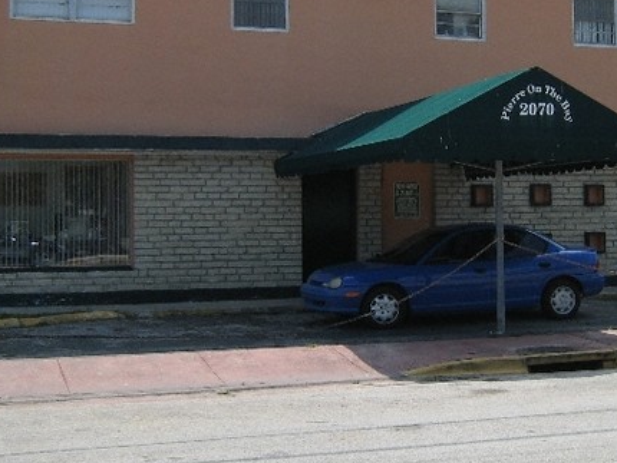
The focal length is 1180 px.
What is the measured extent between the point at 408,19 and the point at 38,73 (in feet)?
20.5

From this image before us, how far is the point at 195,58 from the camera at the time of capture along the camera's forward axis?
19279mm

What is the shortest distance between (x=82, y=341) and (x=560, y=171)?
8.27m

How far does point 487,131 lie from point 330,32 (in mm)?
5986

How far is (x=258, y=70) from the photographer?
1958 centimetres

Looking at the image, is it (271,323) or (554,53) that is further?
(554,53)

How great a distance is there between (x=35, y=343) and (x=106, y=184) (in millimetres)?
4370

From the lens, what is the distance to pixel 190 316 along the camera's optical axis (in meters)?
18.2

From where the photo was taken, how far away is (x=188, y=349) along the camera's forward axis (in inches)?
590

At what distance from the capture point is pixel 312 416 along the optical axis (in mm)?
10615

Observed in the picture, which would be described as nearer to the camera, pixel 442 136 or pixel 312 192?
pixel 442 136

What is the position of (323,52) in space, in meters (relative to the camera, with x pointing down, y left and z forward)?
(-3.03, -0.26, 19.89)

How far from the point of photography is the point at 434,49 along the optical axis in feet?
67.2

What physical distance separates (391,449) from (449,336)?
23.9 feet

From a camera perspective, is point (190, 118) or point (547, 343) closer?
point (547, 343)

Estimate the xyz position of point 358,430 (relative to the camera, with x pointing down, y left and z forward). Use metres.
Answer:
(1.62, -0.41, 9.68)

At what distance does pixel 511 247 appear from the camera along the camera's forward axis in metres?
17.1

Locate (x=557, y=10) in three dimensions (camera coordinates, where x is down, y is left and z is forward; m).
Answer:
(-4.03, -4.53, 21.09)

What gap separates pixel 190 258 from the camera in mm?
19210

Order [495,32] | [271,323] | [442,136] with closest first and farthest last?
[442,136]
[271,323]
[495,32]

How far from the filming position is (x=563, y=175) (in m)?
21.1

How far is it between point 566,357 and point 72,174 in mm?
8985

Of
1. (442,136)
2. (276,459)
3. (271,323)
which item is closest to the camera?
(276,459)
